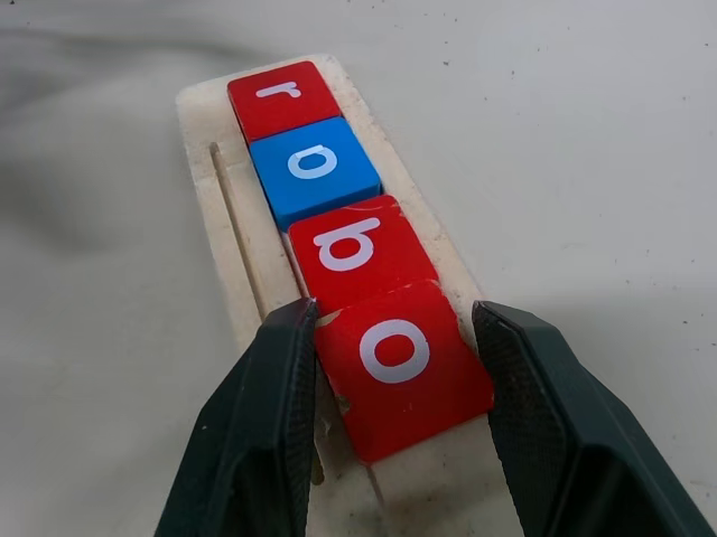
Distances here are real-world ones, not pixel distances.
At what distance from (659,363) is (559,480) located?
0.203ft

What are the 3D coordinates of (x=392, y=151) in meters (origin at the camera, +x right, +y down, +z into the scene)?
(0.013, -0.036, 0.137)

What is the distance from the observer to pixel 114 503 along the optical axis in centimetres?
9.2

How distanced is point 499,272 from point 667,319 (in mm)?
42

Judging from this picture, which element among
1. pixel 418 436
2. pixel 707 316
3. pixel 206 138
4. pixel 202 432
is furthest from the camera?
pixel 206 138

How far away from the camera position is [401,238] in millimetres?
112

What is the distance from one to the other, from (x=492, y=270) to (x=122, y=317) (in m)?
0.10

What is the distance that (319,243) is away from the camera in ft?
0.36

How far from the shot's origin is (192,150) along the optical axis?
0.14 metres

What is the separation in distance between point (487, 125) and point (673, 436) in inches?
4.05

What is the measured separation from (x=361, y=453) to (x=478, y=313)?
37 millimetres

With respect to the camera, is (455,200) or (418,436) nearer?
(418,436)

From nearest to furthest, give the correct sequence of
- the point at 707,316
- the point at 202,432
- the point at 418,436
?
1. the point at 202,432
2. the point at 418,436
3. the point at 707,316

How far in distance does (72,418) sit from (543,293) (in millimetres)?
120

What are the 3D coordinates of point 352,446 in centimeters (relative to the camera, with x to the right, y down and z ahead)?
(0.0, 3.6, 8.8)

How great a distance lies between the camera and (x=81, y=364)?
0.357ft

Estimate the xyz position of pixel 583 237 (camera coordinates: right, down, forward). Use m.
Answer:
(0.065, -0.008, 0.123)

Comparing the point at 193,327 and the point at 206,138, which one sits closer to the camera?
the point at 193,327

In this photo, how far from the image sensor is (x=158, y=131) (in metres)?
0.15

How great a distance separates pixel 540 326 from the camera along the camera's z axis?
3.08 inches

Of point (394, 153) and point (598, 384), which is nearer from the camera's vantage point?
point (598, 384)

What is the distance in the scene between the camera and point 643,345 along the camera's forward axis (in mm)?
106

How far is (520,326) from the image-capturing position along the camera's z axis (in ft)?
0.26
